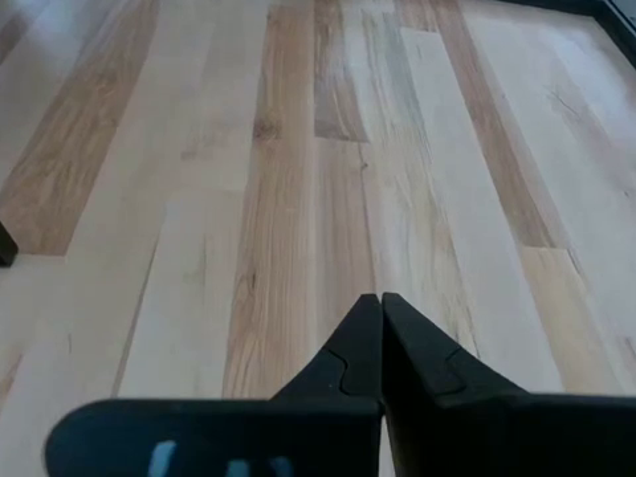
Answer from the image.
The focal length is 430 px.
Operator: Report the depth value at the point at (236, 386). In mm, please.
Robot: Roughly 200mm.
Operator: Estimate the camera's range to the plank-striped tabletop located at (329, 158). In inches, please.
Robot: Depth: 12.0in.
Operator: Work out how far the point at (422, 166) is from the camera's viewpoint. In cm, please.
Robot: The camera is 31.3cm from the point at (422, 166).
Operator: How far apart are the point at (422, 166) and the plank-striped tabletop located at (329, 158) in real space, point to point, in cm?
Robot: About 6.9cm apart.
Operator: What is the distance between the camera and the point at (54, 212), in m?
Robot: It's 0.243m away.
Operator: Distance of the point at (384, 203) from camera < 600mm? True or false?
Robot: True
